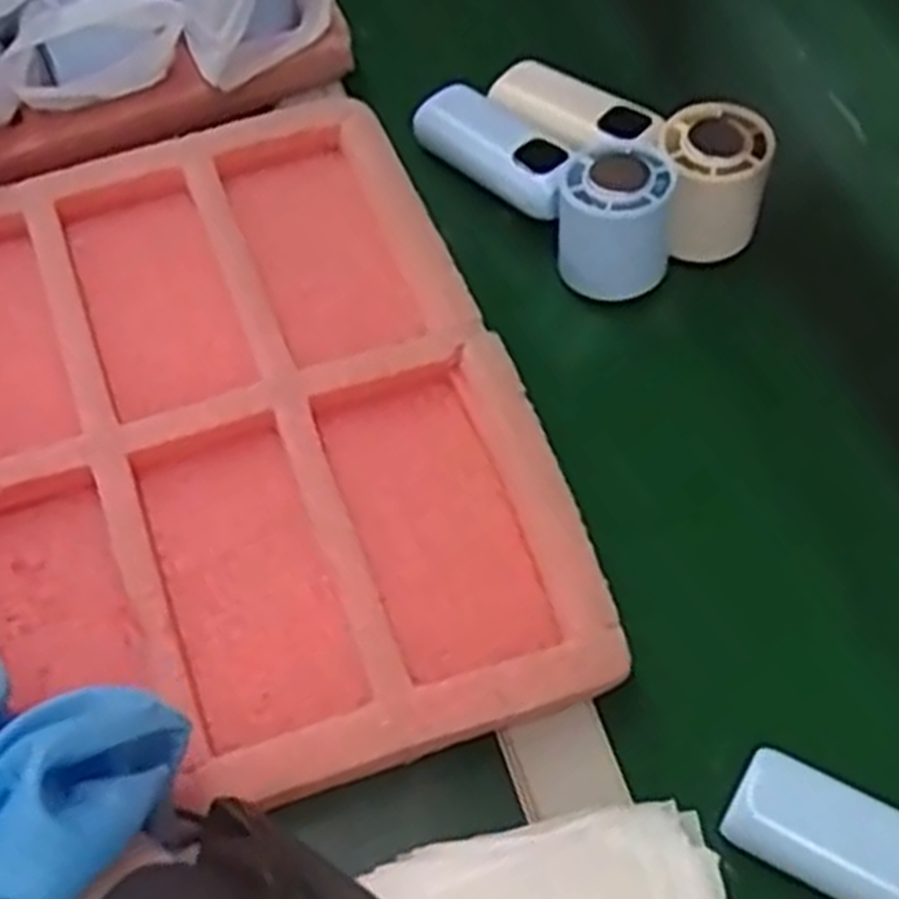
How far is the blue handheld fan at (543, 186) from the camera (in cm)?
55.8
